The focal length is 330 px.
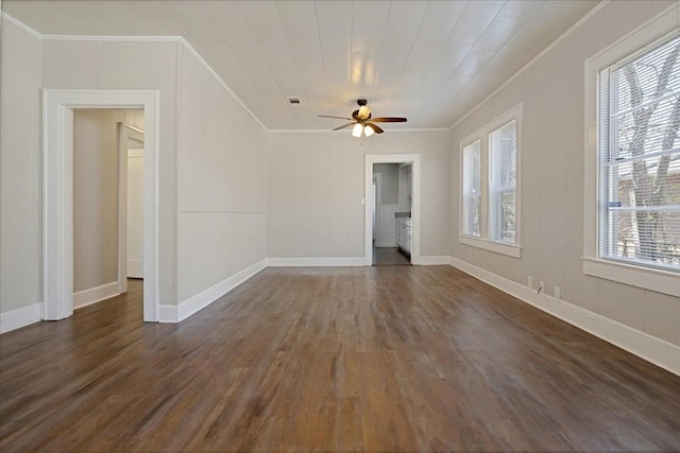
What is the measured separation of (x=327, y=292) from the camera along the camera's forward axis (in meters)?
4.36

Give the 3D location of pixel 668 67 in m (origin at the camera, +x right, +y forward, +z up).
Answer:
(2.15, 2.17, 1.04)

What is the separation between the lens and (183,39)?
10.3 ft

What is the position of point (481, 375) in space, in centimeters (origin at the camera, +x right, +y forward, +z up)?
(88, 206, -92)

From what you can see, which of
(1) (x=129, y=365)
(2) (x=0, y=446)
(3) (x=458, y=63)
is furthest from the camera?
(3) (x=458, y=63)

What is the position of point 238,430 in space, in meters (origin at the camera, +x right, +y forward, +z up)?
(-0.47, 1.53, -0.94)

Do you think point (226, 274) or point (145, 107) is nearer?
point (145, 107)

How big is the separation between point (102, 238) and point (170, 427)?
3245mm

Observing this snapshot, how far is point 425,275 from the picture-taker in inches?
217

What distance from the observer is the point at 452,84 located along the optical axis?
431cm

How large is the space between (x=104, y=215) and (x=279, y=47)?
9.37 feet

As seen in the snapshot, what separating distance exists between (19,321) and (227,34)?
3167 millimetres

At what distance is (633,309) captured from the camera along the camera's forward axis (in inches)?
93.5

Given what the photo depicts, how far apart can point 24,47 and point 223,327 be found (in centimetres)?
308

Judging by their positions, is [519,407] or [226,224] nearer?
[519,407]

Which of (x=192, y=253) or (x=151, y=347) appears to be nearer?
(x=151, y=347)

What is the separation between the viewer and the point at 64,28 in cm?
296

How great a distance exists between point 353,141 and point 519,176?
3.40m

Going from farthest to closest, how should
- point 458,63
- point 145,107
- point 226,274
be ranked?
point 226,274, point 458,63, point 145,107

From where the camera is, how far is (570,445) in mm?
1424

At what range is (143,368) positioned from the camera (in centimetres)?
215

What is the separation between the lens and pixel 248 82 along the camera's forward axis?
163 inches

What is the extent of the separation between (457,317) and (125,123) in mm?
4514
